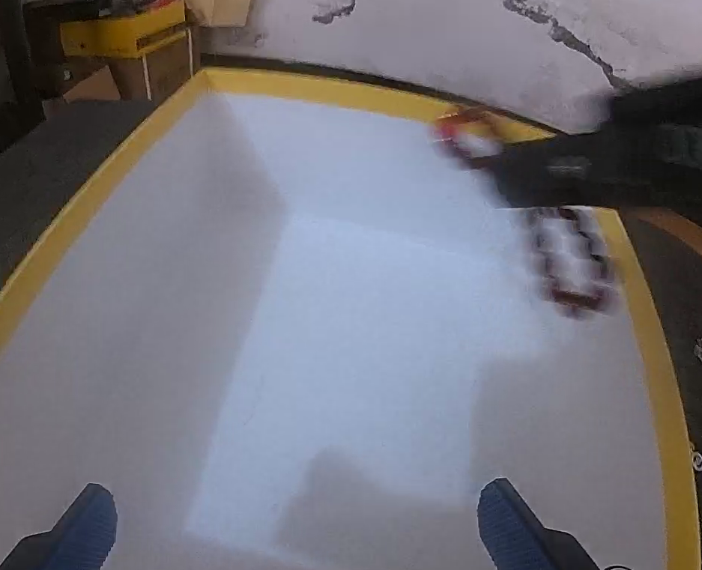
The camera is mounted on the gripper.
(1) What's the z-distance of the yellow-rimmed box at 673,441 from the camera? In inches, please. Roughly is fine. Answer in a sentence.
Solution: It's 5 inches away.
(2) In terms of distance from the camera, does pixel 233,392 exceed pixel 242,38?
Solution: No.
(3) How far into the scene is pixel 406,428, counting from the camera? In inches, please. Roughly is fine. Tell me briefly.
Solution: Close to 9 inches.
